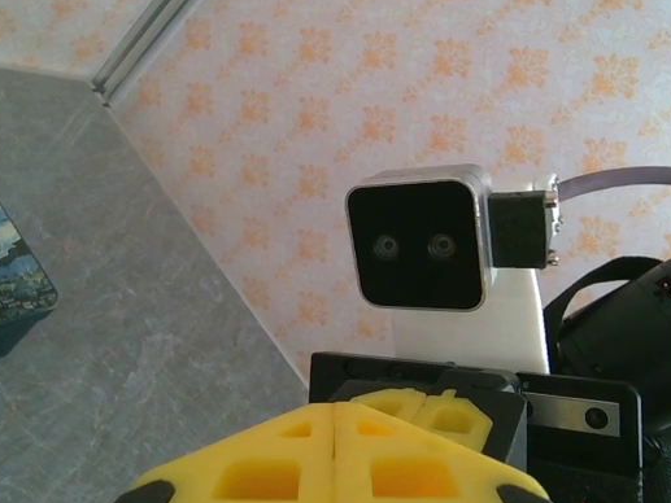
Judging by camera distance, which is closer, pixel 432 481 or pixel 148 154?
pixel 432 481

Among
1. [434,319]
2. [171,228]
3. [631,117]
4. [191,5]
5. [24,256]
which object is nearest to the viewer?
[434,319]

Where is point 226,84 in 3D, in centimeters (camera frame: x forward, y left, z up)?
(74.9, 16.2, 24.8)

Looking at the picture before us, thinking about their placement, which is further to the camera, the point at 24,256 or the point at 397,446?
the point at 24,256

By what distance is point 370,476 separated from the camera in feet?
0.22

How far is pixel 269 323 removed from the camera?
794mm

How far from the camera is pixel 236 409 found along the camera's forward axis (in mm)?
572

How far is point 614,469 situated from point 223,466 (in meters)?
0.12

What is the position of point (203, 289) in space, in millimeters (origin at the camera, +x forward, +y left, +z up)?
(655, 170, -49)

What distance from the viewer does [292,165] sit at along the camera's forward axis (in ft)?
2.41

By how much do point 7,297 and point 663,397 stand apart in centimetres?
39.3

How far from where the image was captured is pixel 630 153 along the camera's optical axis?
0.59 metres

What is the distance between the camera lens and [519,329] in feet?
0.53

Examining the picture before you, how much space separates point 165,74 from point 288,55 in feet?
0.69

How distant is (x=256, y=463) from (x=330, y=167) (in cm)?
66.2

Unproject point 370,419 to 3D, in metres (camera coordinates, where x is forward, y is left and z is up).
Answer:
(0.084, -0.006, -0.027)

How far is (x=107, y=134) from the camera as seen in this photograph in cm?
69.9

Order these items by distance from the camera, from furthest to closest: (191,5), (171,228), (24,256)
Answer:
(191,5), (171,228), (24,256)

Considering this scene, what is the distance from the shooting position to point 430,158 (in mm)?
670

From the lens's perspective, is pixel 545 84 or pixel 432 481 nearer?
pixel 432 481

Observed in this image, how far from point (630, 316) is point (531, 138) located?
469mm

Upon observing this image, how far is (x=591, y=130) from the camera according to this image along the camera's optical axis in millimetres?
602

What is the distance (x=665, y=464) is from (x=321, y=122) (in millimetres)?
583
